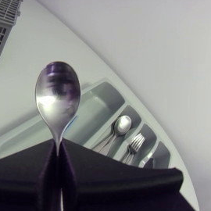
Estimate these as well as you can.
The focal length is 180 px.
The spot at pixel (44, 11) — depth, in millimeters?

698 millimeters

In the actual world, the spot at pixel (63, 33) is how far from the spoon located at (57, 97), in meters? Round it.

0.63 meters

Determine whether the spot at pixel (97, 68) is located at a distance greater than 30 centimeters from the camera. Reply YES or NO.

YES

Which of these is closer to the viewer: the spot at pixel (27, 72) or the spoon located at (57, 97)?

the spoon located at (57, 97)

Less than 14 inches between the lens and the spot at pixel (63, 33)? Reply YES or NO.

NO

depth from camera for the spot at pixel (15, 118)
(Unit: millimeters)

279 millimeters

